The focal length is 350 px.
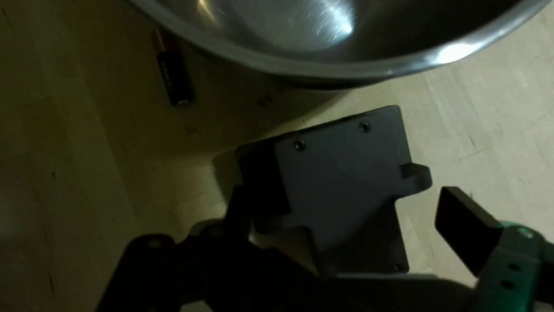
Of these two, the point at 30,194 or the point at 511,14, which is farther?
the point at 30,194

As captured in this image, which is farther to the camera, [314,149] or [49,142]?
[49,142]

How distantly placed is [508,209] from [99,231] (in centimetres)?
26.4

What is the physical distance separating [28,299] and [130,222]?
0.252 ft

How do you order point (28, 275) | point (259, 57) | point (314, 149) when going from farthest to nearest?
1. point (28, 275)
2. point (314, 149)
3. point (259, 57)

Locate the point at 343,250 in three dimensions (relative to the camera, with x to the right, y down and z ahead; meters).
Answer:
(0.035, 0.049, 0.180)

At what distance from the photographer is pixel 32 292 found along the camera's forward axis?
21.3 cm

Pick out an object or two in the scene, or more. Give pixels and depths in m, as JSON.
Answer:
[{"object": "black bracket", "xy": [344, 170], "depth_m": 0.177}, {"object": "steel bowl", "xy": [298, 33], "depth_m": 0.235}]

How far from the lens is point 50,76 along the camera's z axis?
8.94 inches

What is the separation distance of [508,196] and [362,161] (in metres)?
0.12

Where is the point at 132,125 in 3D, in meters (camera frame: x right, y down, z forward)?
(-0.093, -0.020, 0.225)

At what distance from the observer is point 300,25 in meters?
0.24

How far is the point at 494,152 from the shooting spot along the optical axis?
23.2 cm

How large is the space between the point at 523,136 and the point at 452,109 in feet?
0.17

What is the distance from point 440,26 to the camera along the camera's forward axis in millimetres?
169

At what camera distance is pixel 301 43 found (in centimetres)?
23.5

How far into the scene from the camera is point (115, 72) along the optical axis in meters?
0.23

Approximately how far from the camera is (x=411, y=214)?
22.7 cm
